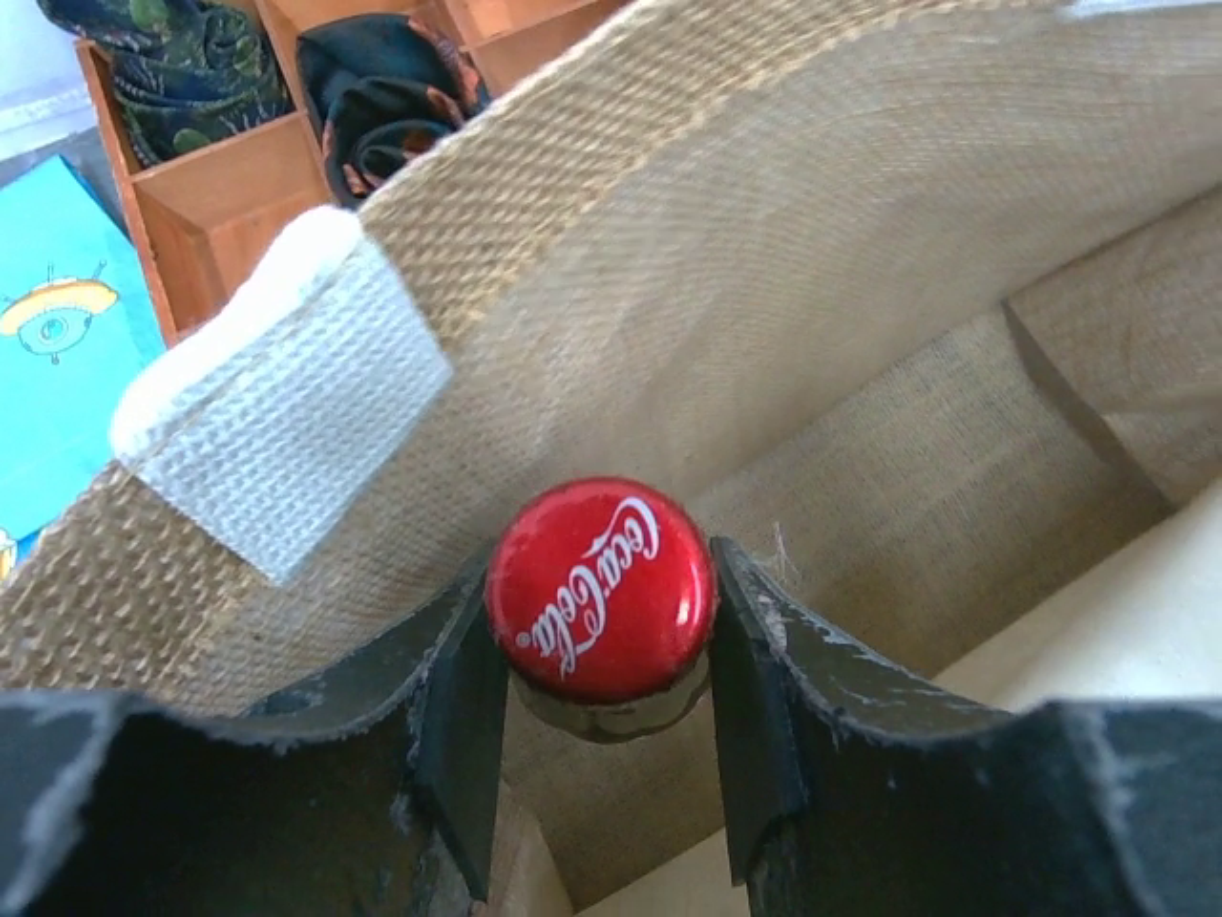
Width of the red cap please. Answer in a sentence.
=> The physical width of the red cap comes out to 1.3 in.
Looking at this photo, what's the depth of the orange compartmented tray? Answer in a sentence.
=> The orange compartmented tray is at a depth of 14.2 in.
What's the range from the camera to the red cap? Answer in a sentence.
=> The red cap has a depth from the camera of 4.2 in.
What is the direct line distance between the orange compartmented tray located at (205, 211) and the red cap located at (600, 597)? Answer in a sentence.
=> The real-world distance between the orange compartmented tray located at (205, 211) and the red cap located at (600, 597) is approximately 13.9 in.
